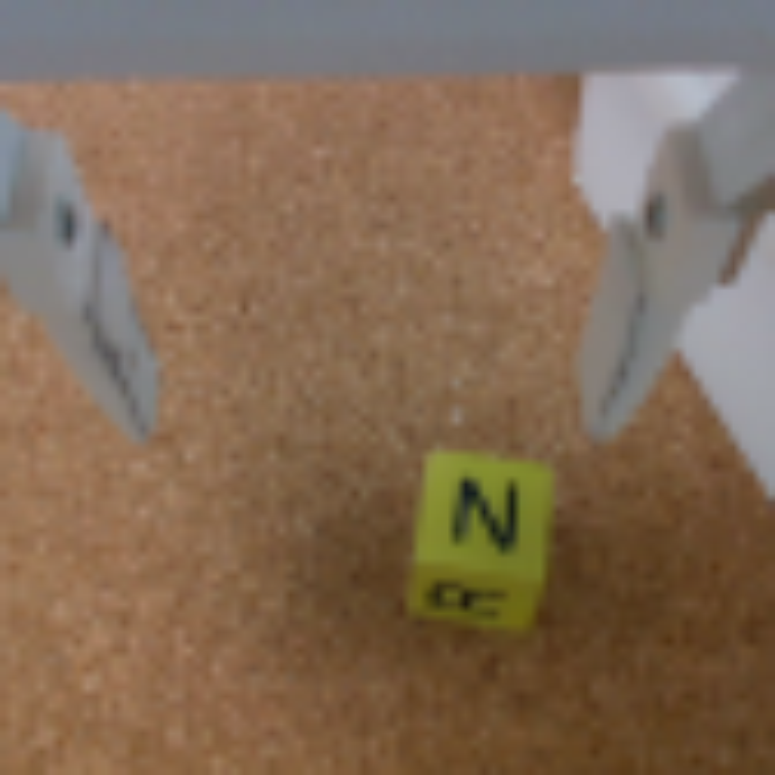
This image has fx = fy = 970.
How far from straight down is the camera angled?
about 36 degrees
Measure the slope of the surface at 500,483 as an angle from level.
about 2 degrees
